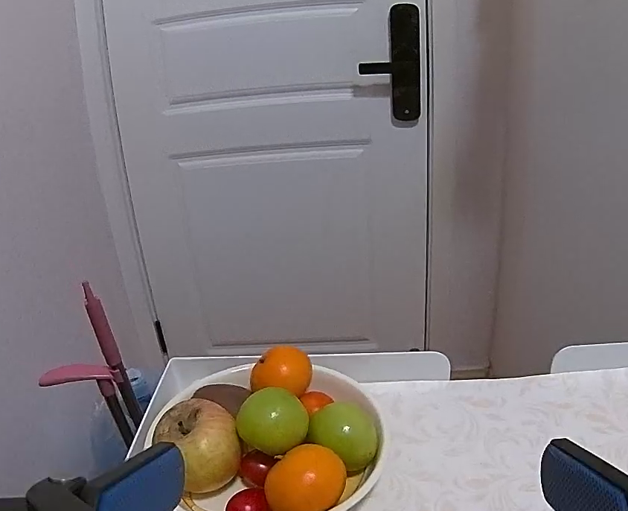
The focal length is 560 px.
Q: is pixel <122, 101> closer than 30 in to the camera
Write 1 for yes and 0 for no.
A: 0
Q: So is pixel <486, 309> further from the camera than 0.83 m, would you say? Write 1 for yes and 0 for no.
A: 1
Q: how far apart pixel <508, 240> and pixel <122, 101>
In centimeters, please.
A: 102 cm
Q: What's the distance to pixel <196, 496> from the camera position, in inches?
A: 16 in
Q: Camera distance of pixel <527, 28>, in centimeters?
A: 104 cm
